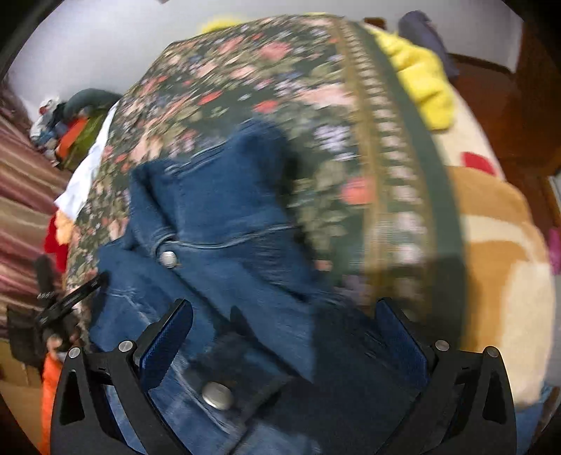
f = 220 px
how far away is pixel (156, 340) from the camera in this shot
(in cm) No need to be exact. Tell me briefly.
About 7 cm.
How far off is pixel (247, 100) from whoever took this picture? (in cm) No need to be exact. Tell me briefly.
That's 19 cm.
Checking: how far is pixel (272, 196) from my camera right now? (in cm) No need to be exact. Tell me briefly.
13 cm.
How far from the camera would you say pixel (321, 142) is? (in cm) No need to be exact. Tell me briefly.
That's 15 cm.
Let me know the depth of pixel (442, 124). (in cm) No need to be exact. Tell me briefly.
That's 17 cm.
